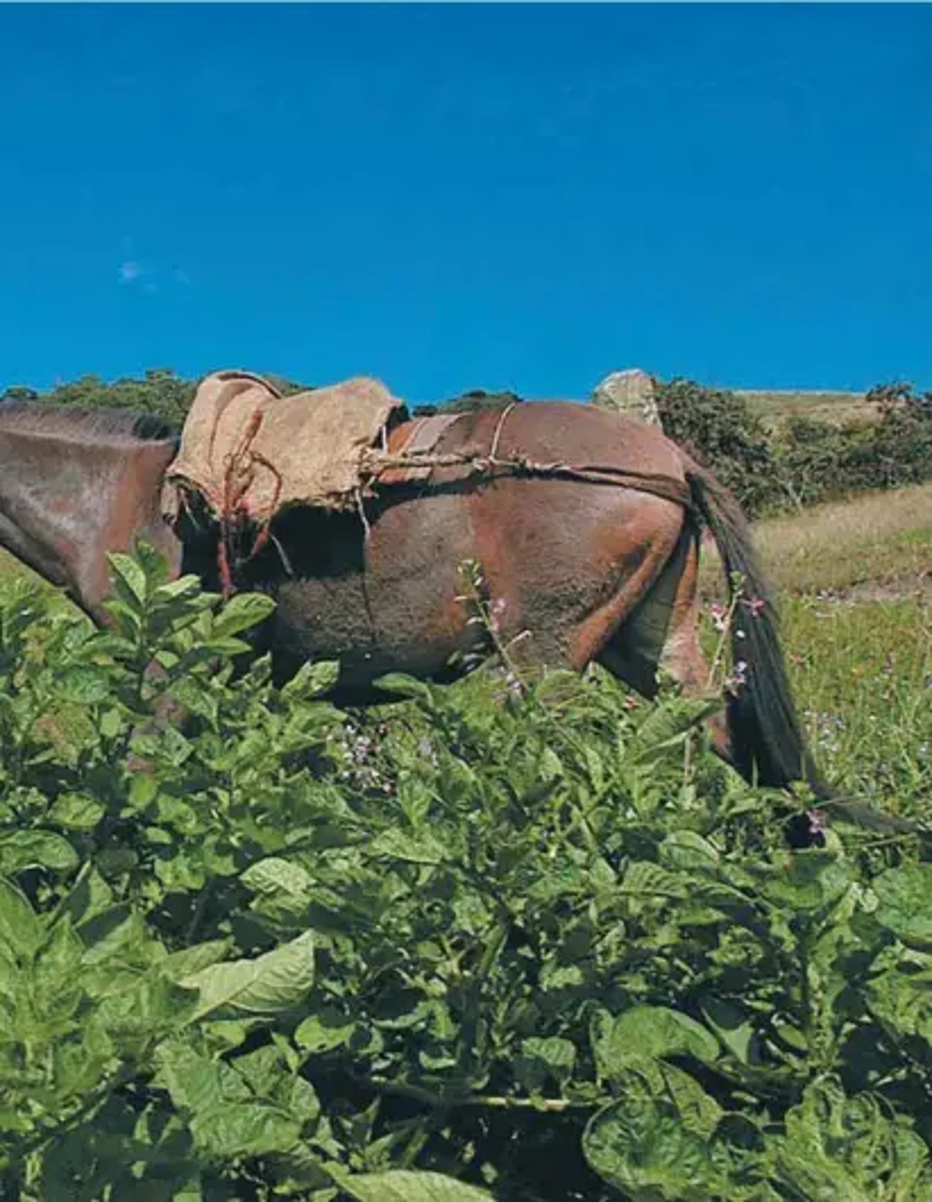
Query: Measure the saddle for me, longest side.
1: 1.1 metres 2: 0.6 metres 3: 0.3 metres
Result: 2
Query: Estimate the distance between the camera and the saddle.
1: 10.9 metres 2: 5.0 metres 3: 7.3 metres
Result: 2
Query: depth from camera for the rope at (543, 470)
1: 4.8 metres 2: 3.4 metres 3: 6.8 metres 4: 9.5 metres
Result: 1
